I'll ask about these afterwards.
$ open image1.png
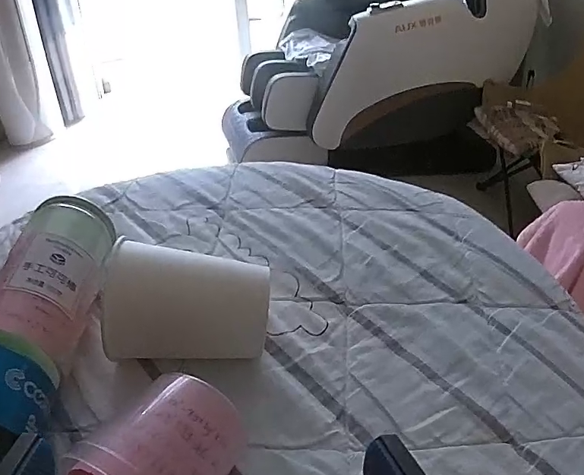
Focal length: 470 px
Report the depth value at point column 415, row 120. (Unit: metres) Roughly 1.65 meters
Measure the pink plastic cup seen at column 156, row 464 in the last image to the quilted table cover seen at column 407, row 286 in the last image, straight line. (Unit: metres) Roughly 0.21 meters
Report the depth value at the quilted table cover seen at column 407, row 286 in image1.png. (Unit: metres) Roughly 0.31 meters
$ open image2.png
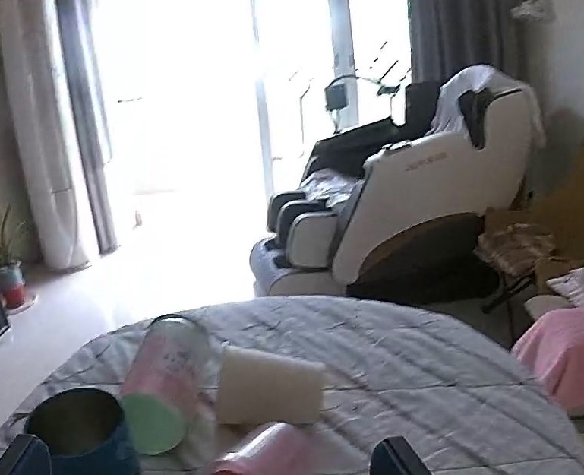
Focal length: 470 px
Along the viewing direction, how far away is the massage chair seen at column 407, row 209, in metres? Roughly 1.75 meters
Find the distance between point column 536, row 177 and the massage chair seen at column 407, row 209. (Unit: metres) Roughly 1.15 meters
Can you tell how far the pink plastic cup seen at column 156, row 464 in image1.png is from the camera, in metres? Roughly 0.15 meters
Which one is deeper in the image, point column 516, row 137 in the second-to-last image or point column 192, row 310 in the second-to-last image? Point column 516, row 137 in the second-to-last image
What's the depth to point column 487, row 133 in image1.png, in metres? Roughly 1.55 meters
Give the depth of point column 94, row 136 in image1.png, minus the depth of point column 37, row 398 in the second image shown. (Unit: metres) 1.86 meters
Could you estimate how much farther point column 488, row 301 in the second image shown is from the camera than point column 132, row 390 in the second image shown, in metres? Roughly 1.63 meters
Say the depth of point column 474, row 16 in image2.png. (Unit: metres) Roughly 2.31 meters
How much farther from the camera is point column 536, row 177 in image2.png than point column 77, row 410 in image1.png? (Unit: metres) 2.14 meters
